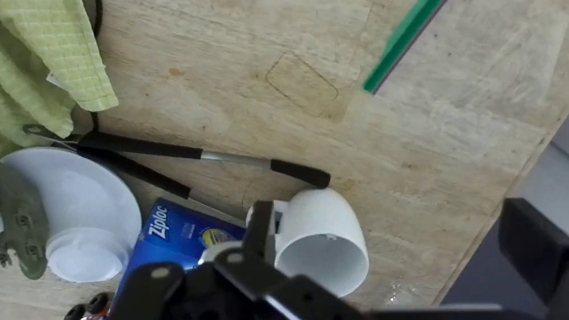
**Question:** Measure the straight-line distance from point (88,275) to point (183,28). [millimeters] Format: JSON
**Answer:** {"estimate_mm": 312}

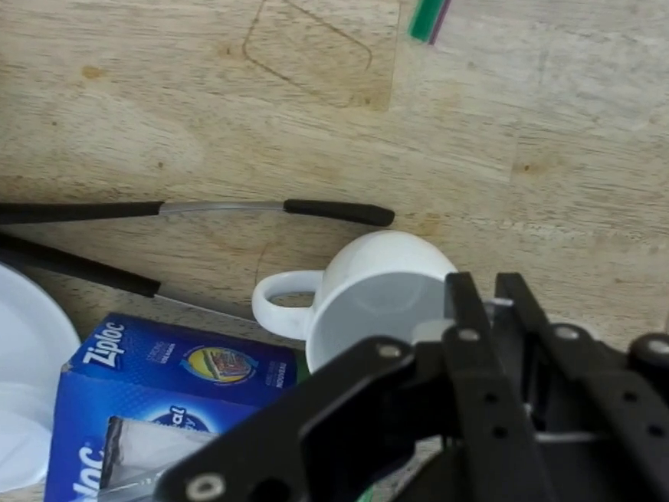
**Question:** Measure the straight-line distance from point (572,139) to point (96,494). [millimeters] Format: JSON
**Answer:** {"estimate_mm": 368}

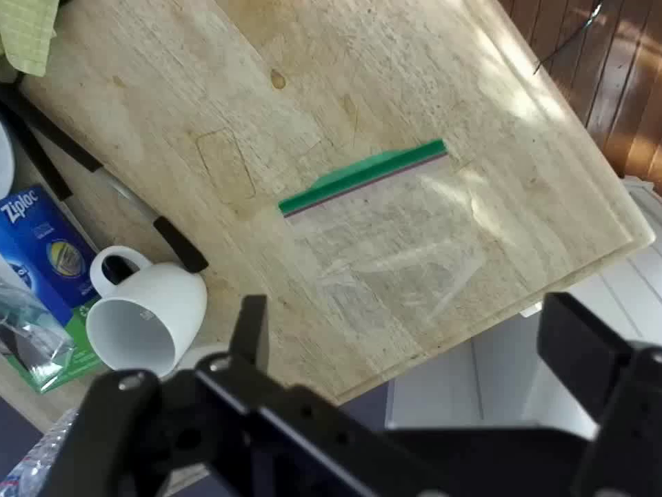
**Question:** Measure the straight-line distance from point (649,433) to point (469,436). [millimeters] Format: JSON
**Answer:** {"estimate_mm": 29}

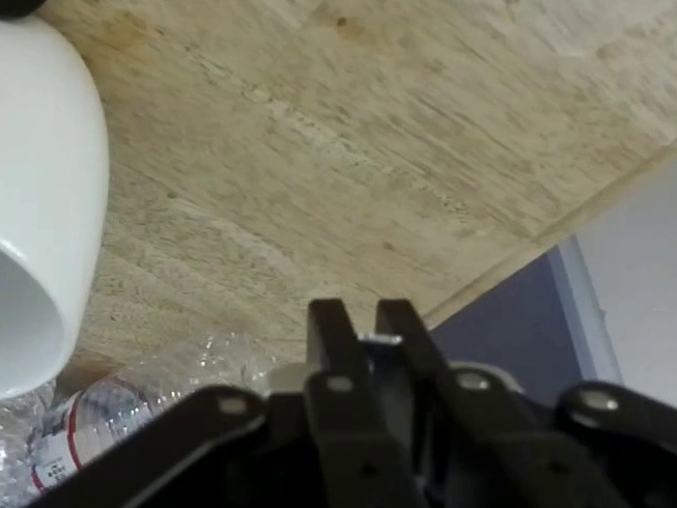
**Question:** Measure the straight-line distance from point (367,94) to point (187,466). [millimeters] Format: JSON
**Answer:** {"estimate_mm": 201}

